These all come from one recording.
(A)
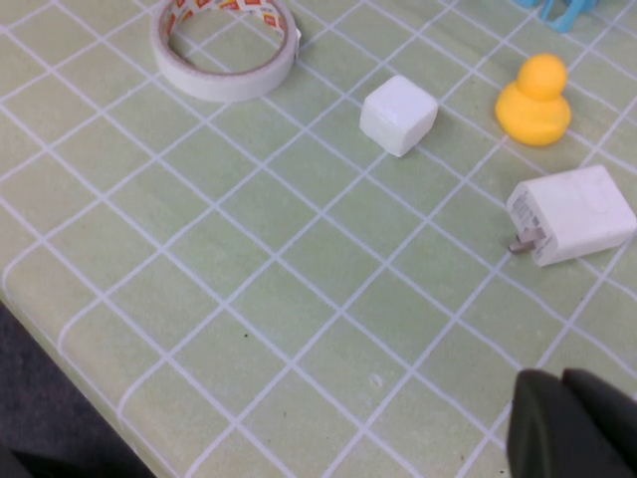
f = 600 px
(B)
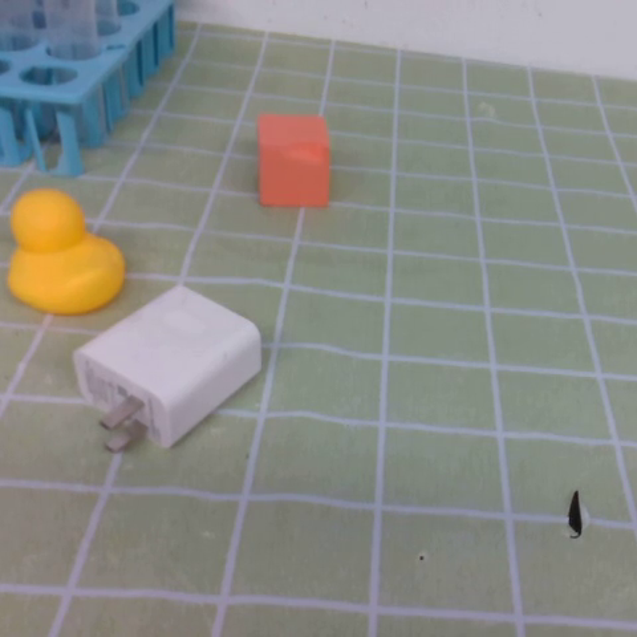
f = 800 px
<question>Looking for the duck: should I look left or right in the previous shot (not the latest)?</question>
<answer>Right</answer>
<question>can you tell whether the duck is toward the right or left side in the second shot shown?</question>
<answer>Left</answer>
